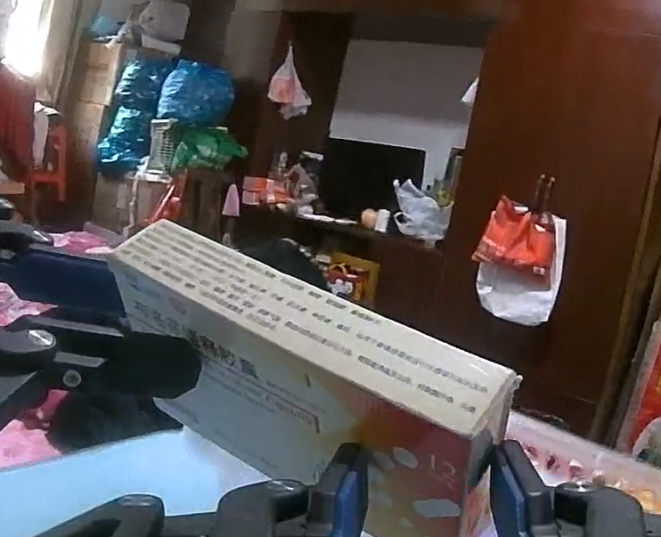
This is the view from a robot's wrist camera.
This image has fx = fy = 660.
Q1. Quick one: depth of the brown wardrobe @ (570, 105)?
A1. ~233.6 cm

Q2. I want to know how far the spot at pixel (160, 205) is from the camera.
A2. ~307.0 cm

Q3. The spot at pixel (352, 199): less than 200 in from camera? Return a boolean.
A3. true

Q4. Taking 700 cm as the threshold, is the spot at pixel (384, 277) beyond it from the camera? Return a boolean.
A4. false

